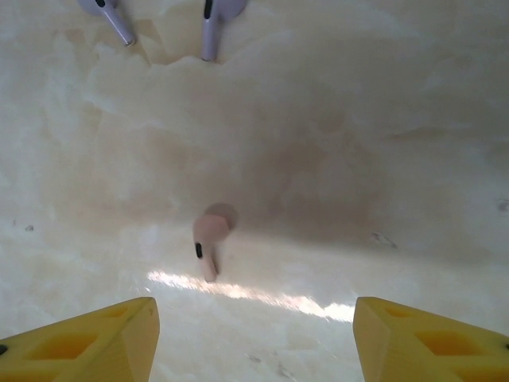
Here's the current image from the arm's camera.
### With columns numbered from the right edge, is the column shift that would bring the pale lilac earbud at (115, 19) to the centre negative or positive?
Negative

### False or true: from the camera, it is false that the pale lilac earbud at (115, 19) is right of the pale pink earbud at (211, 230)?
True

